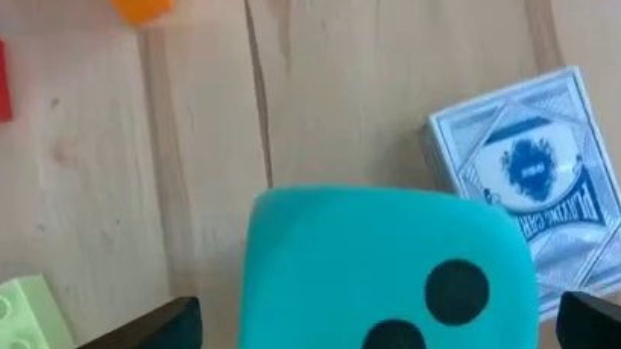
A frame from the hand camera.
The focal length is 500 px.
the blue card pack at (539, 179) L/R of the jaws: right
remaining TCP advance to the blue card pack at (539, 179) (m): 0.099
